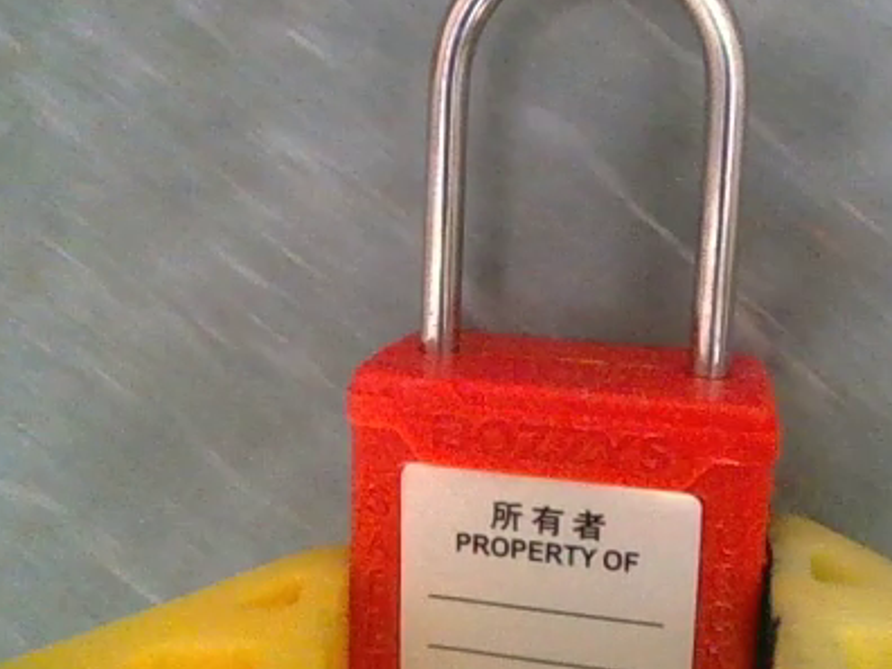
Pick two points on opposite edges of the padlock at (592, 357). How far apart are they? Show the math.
Real size ≈ 3.7 cm
Edges: (375, 356), (753, 359)
Size in the image = √((753 − 375)² + (359 − 356)²) = 378 px
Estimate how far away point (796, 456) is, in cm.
9.4
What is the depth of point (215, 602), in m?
0.077
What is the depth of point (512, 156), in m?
0.095
